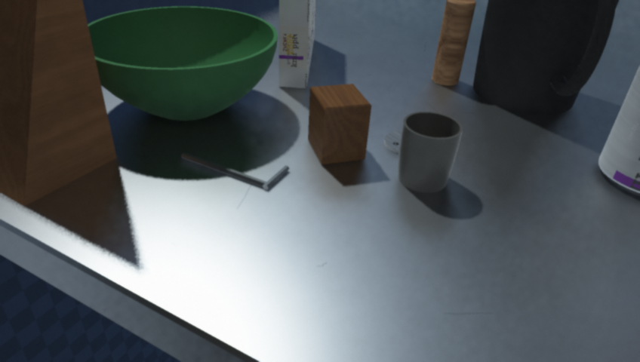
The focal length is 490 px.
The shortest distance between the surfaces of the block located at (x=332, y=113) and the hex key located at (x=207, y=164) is 2 cm.
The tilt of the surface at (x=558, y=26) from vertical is 2 deg.
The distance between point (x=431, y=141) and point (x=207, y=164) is 13 cm.
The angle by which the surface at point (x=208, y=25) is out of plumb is 17 deg.
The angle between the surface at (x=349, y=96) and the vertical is 90 deg.
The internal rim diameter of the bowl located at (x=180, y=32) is 12 cm.
